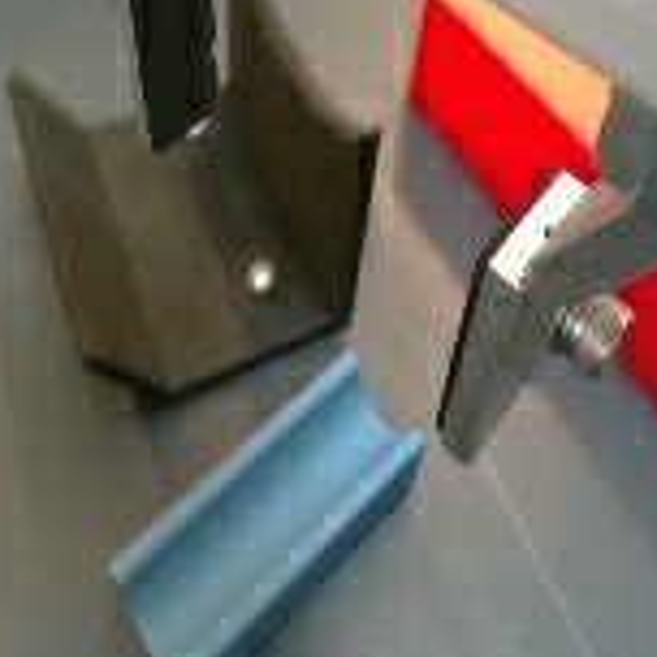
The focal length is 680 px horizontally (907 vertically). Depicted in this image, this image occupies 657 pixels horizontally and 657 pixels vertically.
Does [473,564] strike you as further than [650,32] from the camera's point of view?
Yes

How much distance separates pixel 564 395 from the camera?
0.27 metres

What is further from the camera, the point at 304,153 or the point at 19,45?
the point at 19,45

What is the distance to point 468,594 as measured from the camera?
0.23 meters

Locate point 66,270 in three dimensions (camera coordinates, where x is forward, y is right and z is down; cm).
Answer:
(22.8, -9.0, -1.5)

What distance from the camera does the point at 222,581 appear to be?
0.21 m

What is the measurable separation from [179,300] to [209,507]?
0.08 metres

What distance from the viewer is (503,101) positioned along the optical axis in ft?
0.97

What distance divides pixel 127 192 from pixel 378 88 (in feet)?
0.45

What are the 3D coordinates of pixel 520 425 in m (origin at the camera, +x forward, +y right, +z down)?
(0.262, 0.073, 0.028)

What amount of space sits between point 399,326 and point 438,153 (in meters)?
0.09

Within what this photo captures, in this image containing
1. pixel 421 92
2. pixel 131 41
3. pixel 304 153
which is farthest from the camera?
pixel 421 92

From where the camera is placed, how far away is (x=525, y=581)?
23.2 centimetres

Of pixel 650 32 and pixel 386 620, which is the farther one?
pixel 386 620

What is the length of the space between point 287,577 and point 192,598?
1.21 inches

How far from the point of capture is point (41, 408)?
242mm

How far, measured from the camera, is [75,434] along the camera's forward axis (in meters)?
0.24

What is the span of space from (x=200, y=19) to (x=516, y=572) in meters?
0.17

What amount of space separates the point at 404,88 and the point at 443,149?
0.123 feet

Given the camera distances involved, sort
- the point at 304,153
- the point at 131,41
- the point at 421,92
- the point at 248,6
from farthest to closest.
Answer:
the point at 421,92, the point at 248,6, the point at 304,153, the point at 131,41

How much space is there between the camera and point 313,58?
0.36 meters

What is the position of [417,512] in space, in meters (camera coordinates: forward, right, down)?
(0.240, 0.031, 0.049)

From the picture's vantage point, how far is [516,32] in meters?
0.30
